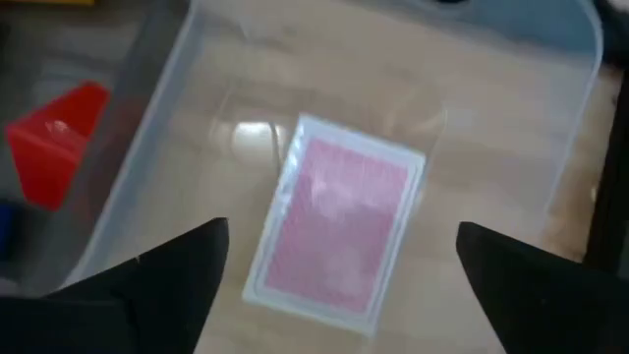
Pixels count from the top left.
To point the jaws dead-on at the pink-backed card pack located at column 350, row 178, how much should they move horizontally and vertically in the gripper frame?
right: 6 mm / up: 1 mm

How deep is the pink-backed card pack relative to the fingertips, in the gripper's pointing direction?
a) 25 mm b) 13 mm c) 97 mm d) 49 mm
d

